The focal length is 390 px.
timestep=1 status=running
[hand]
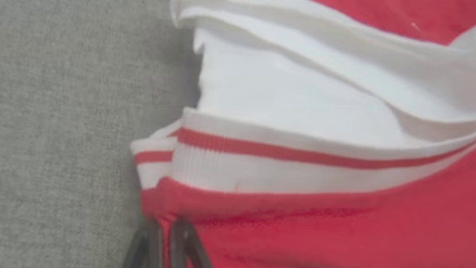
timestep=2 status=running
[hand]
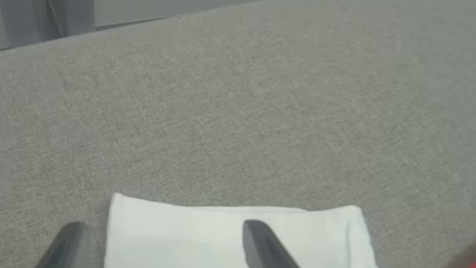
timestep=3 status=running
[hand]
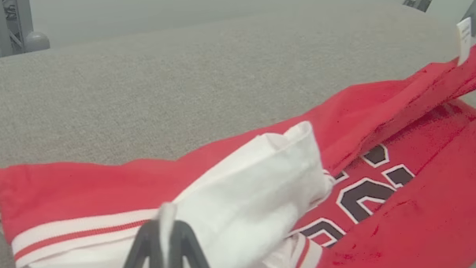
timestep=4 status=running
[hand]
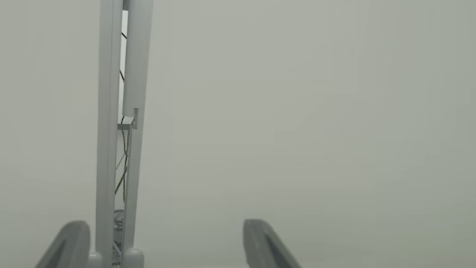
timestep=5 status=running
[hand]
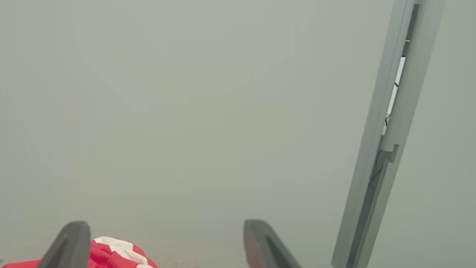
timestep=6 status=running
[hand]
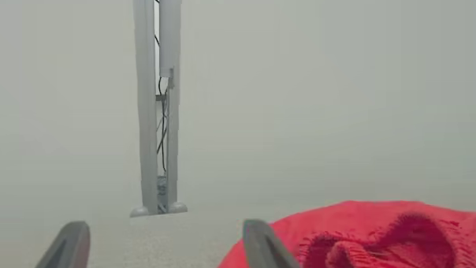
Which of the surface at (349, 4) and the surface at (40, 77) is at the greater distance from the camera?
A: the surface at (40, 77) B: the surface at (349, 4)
B
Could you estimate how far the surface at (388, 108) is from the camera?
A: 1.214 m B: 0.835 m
B
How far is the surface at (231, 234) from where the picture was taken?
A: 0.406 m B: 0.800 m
A
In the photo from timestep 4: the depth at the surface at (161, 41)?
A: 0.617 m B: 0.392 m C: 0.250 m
A
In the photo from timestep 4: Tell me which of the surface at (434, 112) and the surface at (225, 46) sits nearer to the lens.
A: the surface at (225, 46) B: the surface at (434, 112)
A
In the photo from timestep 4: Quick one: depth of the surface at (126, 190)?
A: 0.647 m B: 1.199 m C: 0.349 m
A
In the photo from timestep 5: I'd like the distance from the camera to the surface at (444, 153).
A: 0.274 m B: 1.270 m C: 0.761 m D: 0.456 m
C
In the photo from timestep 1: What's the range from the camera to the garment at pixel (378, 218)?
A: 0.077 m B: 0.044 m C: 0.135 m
C
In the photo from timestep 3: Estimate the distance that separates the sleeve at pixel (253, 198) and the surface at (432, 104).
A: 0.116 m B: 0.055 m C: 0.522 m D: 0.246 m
D
